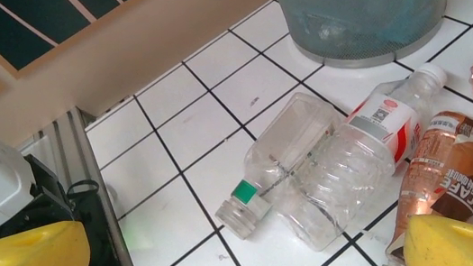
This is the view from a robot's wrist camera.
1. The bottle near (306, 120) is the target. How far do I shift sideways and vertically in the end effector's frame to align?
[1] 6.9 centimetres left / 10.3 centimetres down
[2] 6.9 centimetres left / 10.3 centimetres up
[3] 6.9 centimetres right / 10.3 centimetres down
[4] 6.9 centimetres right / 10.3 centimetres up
3
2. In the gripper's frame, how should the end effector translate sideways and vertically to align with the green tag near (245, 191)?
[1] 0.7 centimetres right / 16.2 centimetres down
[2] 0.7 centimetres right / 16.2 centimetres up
1
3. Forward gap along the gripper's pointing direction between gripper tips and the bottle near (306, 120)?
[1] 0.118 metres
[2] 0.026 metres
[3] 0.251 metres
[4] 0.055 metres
3
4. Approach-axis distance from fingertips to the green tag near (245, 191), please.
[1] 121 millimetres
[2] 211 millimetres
2
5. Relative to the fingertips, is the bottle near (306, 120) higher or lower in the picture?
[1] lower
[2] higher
2
